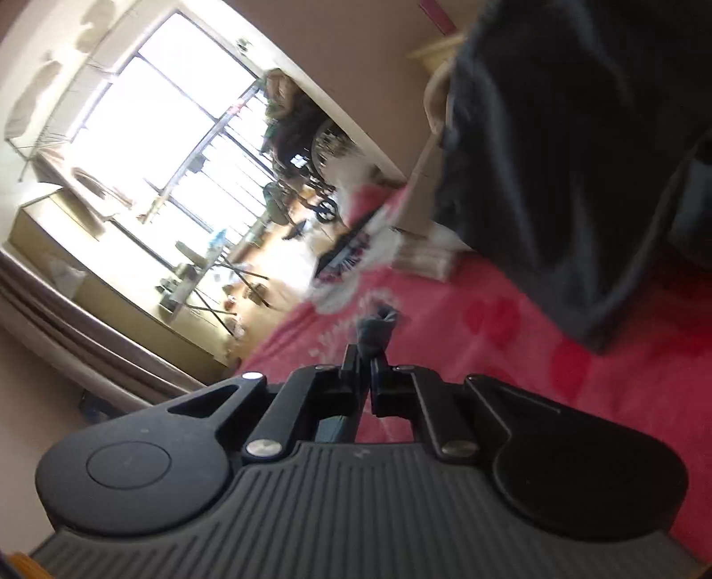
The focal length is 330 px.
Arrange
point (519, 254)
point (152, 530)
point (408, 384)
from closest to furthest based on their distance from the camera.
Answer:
point (152, 530)
point (408, 384)
point (519, 254)

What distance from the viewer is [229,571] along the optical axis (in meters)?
0.032

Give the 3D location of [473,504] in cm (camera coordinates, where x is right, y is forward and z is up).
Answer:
(1.8, 4.6, -3.4)

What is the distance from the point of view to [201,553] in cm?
3.4

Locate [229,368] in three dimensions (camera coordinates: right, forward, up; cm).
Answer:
(-104.9, 243.8, -52.1)

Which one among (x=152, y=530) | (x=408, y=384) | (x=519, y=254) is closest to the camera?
(x=152, y=530)

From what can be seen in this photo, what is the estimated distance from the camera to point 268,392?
0.092m

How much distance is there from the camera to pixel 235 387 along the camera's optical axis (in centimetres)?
8.8

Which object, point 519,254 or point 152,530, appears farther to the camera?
point 519,254

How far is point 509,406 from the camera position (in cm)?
8.0

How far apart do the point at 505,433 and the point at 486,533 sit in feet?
0.095

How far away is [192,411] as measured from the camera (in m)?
0.074

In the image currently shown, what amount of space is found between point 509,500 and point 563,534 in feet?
0.039

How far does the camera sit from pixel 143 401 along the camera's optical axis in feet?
5.095

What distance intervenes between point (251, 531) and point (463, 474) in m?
0.038

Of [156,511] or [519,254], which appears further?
[519,254]

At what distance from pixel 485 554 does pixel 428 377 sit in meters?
0.064

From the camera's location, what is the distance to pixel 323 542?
0.039 meters

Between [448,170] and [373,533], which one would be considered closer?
[373,533]

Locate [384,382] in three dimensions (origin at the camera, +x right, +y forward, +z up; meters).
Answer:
(0.007, 0.105, -0.026)

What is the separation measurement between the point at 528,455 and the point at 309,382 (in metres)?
0.063

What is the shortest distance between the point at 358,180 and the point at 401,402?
1443mm

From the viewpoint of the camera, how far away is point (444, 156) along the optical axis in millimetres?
354
